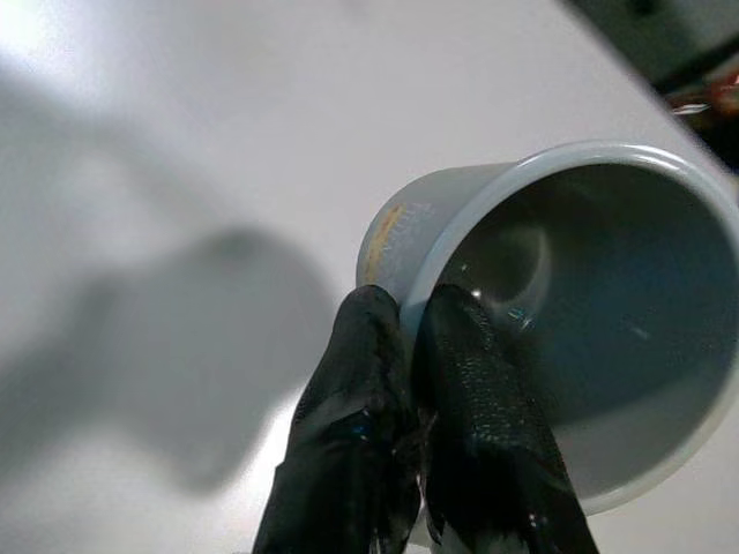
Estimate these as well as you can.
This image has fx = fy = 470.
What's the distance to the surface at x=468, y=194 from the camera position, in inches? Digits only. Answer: 3.5
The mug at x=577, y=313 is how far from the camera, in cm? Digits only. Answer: 15.2
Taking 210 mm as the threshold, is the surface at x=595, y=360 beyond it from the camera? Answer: No
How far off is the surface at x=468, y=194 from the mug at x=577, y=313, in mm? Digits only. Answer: 85
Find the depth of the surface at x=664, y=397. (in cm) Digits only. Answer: 11.0
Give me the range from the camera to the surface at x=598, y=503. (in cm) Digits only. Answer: 9.8
